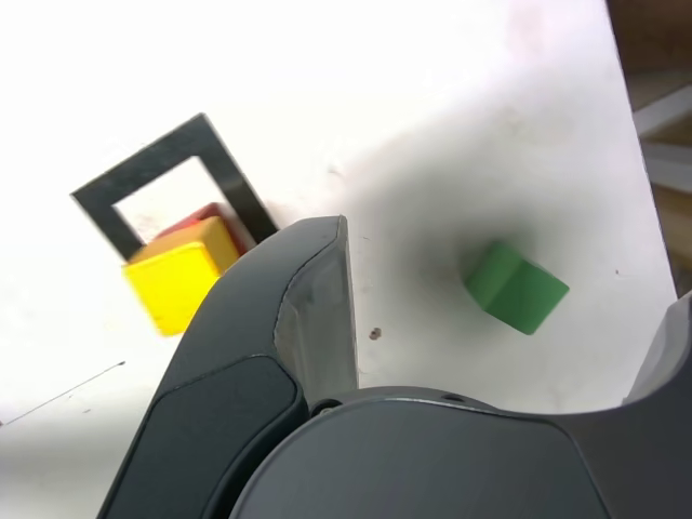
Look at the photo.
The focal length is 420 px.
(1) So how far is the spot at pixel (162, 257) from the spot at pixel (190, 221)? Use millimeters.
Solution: 59 millimeters
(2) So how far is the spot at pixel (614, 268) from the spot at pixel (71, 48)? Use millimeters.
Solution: 371 millimeters
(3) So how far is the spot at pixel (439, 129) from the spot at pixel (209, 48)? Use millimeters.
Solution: 140 millimeters
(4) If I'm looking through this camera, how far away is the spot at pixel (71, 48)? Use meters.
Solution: 0.227 meters
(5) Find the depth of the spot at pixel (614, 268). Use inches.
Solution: 11.9 inches
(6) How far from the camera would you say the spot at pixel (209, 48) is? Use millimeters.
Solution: 232 millimeters
